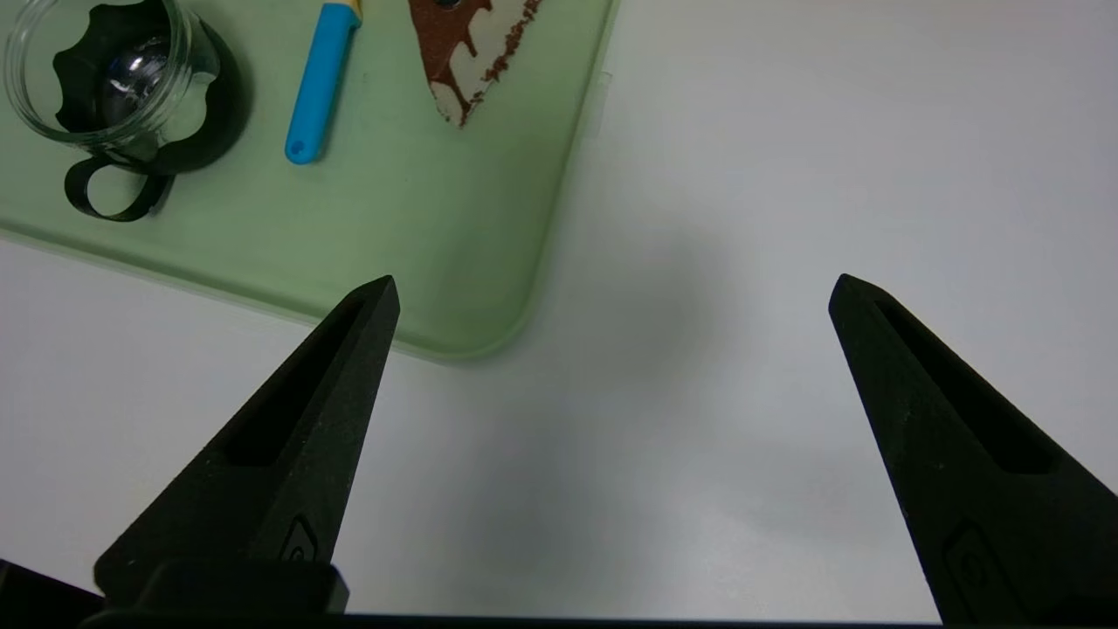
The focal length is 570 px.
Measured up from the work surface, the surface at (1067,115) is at 0 millimeters.
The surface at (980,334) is 0 millimeters above the work surface.
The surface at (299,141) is 21 millimeters above the work surface.
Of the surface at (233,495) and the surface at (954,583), the surface at (954,583) is lower.
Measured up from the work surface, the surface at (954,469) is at 153 millimeters.
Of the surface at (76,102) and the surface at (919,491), the surface at (919,491) is higher.
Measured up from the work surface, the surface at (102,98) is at 25 millimeters.
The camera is 239 millimeters above the work surface.
